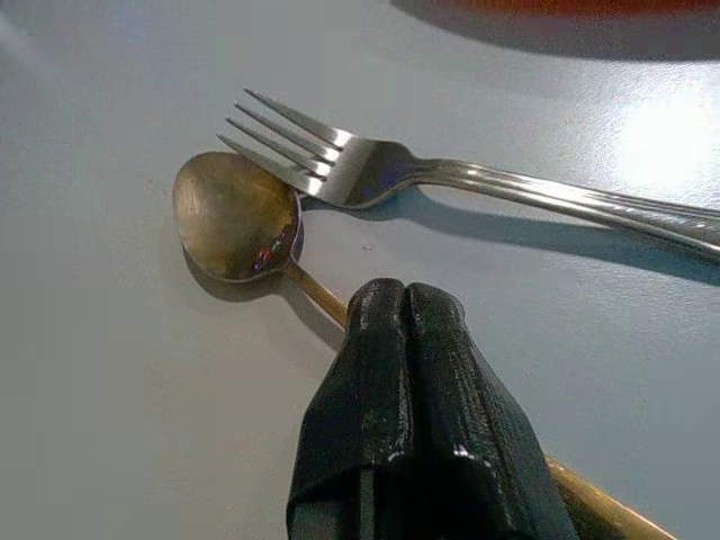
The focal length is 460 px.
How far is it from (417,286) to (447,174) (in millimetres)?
41

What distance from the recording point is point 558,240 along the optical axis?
10.9 centimetres

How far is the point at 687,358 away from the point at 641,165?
46mm

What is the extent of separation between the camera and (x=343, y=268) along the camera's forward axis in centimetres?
13.0

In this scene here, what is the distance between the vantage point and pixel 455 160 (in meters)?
0.128

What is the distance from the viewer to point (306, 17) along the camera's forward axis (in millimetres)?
191

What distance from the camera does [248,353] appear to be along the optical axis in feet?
0.431

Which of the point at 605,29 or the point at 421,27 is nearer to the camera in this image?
the point at 605,29

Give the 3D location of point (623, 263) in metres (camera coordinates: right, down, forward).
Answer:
(0.057, -0.001, 0.101)

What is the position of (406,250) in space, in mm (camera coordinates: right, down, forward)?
(11, -5, 125)

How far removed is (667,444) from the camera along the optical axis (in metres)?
0.085

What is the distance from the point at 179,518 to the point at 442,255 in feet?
0.317

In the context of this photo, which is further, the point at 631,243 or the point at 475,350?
the point at 631,243

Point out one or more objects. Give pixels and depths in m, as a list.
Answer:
- gold spoon (235, 216): 0.144 m
- fork (371, 168): 0.137 m

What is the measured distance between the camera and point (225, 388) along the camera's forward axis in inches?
5.11

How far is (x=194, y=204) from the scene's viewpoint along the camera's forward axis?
15.2cm

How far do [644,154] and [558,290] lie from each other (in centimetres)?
4.0

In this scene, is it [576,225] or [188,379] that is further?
[188,379]
